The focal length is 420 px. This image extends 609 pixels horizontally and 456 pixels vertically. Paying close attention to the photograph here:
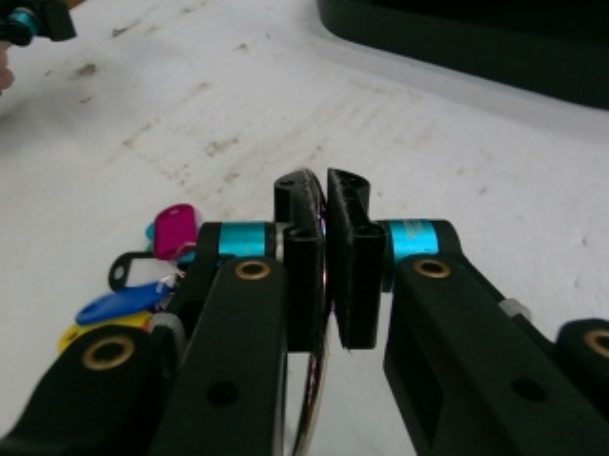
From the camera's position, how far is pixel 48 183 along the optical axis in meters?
0.269

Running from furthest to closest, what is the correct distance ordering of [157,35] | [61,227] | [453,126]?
[157,35] → [61,227] → [453,126]

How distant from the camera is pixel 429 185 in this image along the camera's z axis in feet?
0.633

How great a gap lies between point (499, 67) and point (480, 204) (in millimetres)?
86

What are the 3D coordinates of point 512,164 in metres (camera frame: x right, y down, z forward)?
(0.093, -0.029, 0.189)

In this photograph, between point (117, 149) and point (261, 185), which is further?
point (117, 149)

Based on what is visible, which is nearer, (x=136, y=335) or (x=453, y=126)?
(x=136, y=335)

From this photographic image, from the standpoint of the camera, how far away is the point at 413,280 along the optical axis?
0.242 feet

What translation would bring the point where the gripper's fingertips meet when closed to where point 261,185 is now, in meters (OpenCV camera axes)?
(-0.026, -0.029, 0.106)

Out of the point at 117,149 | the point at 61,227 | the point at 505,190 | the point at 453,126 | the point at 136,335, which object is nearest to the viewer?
the point at 136,335

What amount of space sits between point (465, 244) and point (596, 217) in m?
0.049

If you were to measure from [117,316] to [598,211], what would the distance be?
0.662 feet

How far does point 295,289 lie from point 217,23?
337 millimetres

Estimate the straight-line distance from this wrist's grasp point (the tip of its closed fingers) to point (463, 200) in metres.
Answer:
0.098

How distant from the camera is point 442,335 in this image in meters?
0.061

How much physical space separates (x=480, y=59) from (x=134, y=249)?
0.683 ft

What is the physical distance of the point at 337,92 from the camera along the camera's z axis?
25.3 cm

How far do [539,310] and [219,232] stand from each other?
0.118 metres

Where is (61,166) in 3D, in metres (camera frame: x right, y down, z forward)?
(-0.169, -0.043, 0.278)

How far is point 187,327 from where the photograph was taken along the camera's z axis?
0.252ft

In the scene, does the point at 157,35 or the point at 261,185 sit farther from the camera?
the point at 157,35

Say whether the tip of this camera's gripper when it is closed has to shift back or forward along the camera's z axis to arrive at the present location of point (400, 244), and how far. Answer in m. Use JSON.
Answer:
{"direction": "back", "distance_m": 0.022}

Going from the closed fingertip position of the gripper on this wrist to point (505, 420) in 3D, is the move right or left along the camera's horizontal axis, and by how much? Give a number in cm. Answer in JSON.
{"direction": "right", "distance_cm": 1.9}

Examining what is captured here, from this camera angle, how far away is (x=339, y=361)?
0.498 ft

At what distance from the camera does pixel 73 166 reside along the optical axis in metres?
0.275

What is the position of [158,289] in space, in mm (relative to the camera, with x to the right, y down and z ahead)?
(-63, 27, 176)

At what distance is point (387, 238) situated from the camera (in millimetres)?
91
